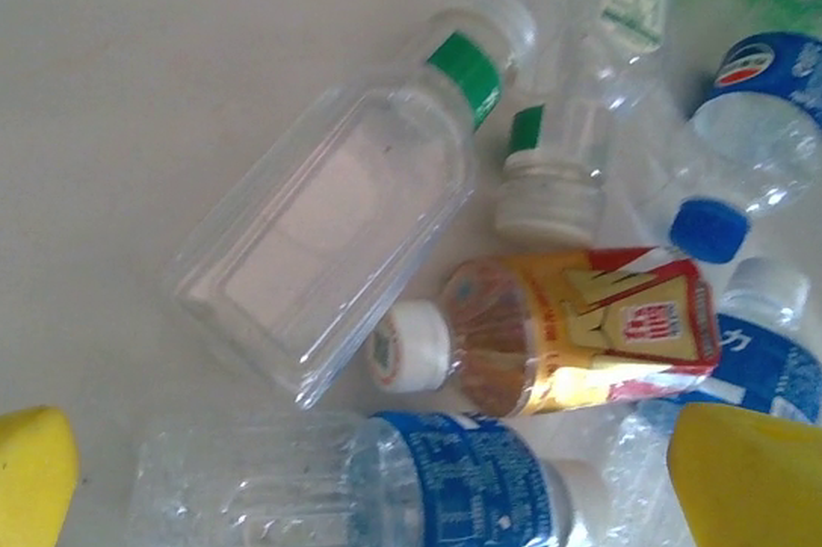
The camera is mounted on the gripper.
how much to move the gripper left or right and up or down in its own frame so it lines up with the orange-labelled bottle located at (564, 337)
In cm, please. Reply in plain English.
The gripper should go 6.5 centimetres right and 4.8 centimetres down.
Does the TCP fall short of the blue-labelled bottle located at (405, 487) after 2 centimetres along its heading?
yes
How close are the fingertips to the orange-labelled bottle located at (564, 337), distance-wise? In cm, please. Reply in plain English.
Close to 12.0 centimetres.
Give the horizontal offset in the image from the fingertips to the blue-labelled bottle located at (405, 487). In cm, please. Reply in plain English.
Probably 1.1 centimetres right.
